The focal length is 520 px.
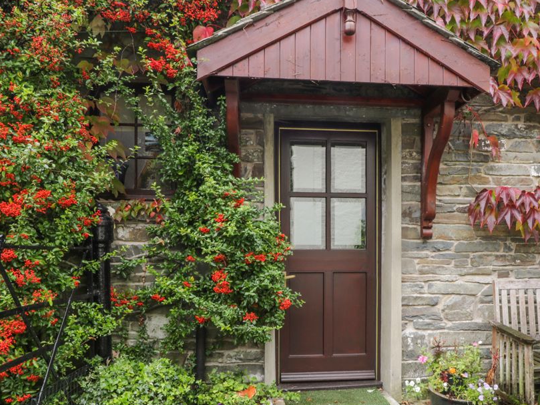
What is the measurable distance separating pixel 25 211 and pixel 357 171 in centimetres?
277

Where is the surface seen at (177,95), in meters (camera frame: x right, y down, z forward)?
(-0.73, -0.84, 4.40)

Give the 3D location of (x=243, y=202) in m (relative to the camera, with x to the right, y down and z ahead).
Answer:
(-0.18, 0.01, 3.94)

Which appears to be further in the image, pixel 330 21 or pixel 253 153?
pixel 253 153

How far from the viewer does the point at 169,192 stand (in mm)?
4563

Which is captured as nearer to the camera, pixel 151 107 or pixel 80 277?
pixel 80 277

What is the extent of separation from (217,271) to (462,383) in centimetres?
200

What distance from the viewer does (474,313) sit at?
4.53m

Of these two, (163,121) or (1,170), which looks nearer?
(1,170)

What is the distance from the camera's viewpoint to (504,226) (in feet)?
15.2

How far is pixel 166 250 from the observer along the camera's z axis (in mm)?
4201

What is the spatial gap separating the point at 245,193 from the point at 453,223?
195 centimetres

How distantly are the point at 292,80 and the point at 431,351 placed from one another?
2661mm

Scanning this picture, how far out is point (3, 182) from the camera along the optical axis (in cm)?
361

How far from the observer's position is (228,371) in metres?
4.36

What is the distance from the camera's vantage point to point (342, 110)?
4637mm

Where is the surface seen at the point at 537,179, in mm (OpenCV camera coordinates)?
(2524, -220, 4679)

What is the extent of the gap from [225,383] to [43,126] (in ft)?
7.36

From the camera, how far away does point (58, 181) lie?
3701mm

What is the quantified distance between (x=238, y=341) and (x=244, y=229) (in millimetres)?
985

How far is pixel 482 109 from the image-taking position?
4.68 m
